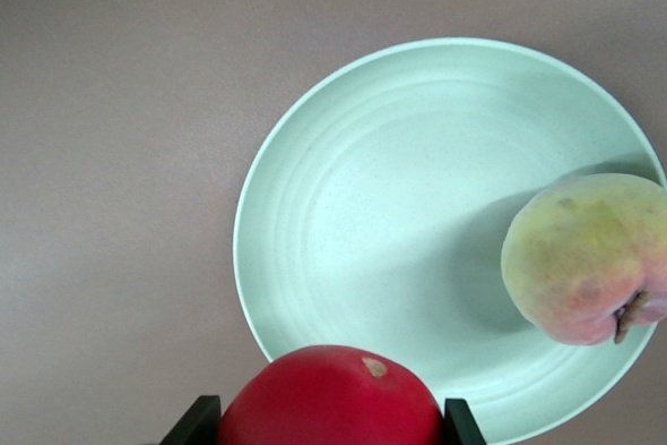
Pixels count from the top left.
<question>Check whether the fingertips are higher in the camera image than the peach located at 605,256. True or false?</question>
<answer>False</answer>
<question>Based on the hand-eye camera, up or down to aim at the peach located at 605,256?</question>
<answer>Up</answer>
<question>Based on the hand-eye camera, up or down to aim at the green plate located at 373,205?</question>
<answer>Up</answer>
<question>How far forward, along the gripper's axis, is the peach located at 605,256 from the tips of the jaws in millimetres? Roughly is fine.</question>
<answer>13 millimeters</answer>
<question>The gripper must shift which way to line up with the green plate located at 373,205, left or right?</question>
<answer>Right</answer>
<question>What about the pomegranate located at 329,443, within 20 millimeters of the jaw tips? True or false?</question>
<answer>False</answer>
